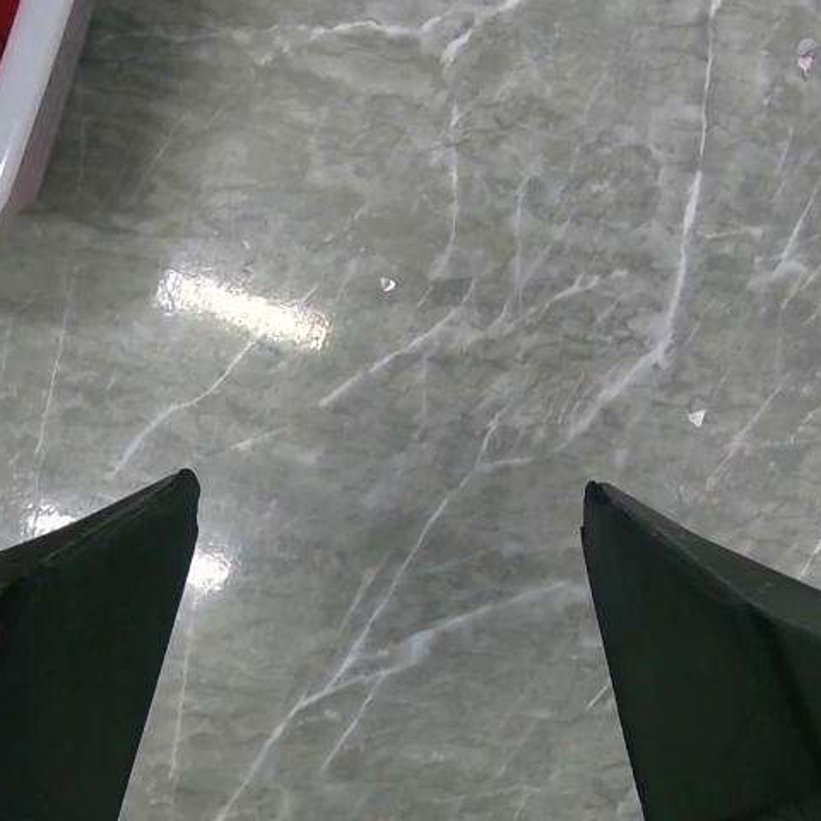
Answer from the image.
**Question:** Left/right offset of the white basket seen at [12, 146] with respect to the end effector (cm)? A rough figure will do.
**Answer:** Roughly 12 cm to the left for the white basket seen at [12, 146].

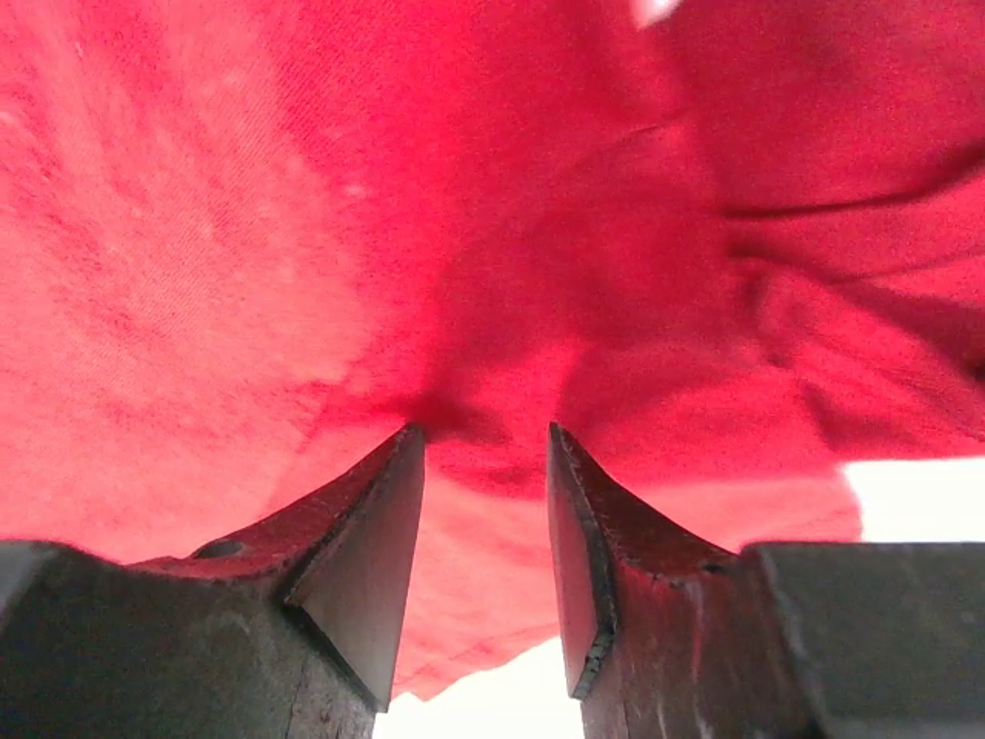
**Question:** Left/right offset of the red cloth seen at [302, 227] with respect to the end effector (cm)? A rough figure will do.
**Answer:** Roughly 4 cm to the left for the red cloth seen at [302, 227].

